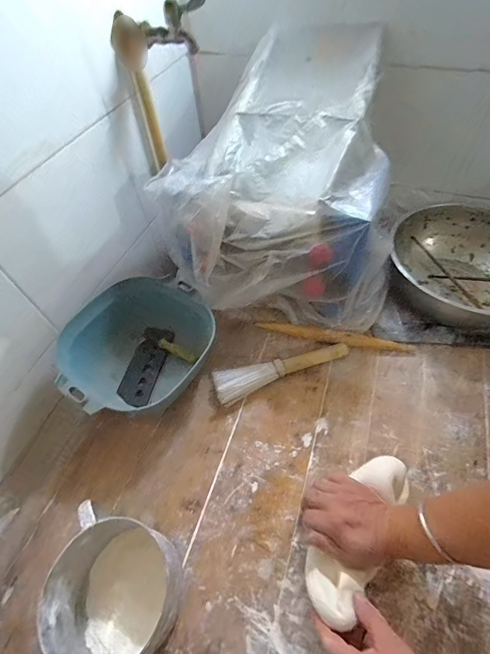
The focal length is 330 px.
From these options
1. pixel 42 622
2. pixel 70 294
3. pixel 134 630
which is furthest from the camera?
pixel 70 294

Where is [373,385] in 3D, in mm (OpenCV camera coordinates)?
(227, 104, 592)

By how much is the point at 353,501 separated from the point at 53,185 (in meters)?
0.677

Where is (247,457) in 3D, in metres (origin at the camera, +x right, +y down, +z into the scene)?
(0.004, 0.208, 0.533)

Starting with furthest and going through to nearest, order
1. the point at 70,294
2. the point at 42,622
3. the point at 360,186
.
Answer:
the point at 70,294 → the point at 360,186 → the point at 42,622

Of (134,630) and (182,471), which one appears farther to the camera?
(182,471)

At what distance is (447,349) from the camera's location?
0.624 m

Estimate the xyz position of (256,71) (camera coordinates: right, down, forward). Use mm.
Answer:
(23, -505, 660)

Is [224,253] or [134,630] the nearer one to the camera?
[134,630]

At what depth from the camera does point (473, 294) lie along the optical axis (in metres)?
0.686

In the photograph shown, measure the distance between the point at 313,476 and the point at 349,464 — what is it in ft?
0.197

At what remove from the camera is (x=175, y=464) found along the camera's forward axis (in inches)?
21.31

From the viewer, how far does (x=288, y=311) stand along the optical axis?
2.209 feet

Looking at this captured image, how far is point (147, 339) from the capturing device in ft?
2.054

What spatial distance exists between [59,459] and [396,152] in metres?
1.180

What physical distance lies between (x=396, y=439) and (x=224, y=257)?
1.353 ft

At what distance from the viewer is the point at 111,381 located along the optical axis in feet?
1.926

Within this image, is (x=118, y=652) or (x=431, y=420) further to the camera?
(x=431, y=420)

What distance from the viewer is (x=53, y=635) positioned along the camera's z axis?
1.214 feet

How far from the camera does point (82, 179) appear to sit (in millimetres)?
617

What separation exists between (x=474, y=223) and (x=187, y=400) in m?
0.702

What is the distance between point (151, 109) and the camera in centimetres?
67.5

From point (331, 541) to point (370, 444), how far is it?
174 millimetres
